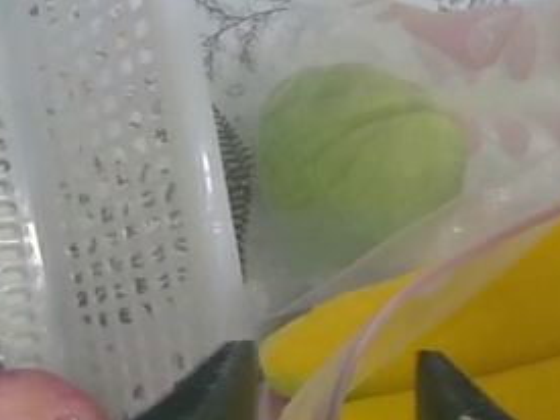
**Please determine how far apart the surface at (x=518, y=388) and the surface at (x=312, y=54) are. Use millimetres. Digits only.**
325

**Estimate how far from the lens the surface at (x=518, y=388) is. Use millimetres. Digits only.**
159

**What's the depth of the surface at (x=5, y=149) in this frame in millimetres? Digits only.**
358

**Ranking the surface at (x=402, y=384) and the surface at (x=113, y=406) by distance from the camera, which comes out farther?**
surface at (x=113, y=406)

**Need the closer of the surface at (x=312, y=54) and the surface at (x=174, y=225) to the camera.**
surface at (x=174, y=225)

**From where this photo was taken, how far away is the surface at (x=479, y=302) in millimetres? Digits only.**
170

